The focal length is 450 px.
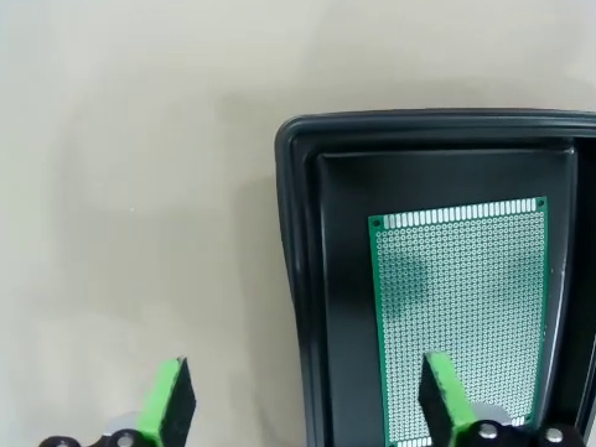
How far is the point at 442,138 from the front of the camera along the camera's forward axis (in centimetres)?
14.5

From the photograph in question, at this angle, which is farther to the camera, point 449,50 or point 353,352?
point 353,352

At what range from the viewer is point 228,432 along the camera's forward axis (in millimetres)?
201

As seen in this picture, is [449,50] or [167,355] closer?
[449,50]

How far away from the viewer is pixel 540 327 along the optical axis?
187mm

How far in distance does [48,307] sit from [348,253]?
14.3 centimetres

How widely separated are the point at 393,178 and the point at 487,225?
0.046 meters

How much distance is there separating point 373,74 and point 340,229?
63 millimetres

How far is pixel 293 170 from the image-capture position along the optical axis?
0.144 m

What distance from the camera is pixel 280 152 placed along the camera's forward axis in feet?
0.465

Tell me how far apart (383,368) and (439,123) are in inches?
4.37

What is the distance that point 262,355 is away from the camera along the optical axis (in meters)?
0.192

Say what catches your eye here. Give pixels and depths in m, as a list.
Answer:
- board (460, 307): 0.185 m

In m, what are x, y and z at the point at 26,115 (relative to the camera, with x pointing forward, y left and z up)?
(0.171, 0.122, 0.048)

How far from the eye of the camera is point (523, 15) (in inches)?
6.32

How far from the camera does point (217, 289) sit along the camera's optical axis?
0.186 m

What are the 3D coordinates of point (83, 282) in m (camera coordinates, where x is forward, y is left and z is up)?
(0.186, 0.097, -0.027)
